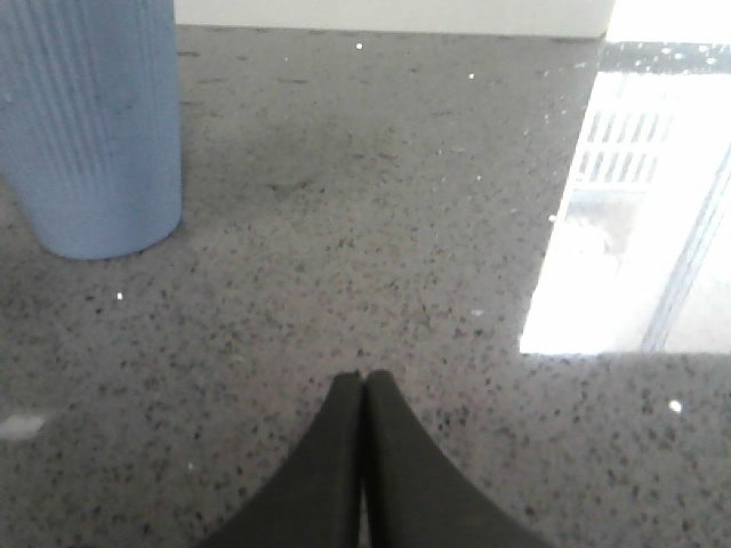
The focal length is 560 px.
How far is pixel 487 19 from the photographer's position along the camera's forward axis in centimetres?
50.6

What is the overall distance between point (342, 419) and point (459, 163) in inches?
9.24

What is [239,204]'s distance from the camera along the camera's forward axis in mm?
257

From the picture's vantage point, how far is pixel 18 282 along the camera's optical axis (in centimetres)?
20.5

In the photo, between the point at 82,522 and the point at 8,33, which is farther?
the point at 8,33

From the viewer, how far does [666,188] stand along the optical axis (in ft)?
0.959

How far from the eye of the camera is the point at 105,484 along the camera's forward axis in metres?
0.141

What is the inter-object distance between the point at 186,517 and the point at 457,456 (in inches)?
2.78

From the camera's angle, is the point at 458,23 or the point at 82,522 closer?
the point at 82,522

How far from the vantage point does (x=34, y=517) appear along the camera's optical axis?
0.133 metres

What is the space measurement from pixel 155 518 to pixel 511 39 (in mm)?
490

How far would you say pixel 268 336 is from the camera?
0.188 m

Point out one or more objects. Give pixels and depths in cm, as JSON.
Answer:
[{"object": "speckled countertop", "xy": [377, 228], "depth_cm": 24.6}, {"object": "light blue ribbed cup", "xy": [93, 127], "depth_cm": 18.5}]

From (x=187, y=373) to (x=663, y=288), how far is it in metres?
0.180

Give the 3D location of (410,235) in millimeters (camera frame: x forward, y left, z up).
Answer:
(243, -18, 12)

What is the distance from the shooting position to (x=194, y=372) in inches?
6.80

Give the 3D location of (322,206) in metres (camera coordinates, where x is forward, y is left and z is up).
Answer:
(0.259, 0.022, 0.026)

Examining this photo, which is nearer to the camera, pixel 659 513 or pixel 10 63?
pixel 659 513
